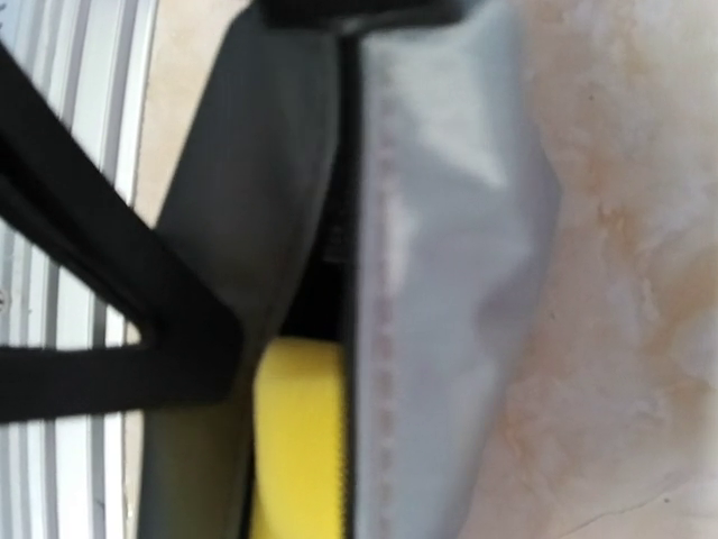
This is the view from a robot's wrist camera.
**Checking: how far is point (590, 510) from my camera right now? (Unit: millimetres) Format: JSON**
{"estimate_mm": 162}

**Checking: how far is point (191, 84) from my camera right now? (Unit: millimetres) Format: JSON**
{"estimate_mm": 217}

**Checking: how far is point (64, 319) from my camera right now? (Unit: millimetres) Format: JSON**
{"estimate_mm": 233}

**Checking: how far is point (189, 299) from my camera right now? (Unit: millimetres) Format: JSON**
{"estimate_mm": 95}

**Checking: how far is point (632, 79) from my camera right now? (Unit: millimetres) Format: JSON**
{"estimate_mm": 164}

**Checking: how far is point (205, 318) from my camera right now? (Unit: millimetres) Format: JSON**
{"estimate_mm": 98}

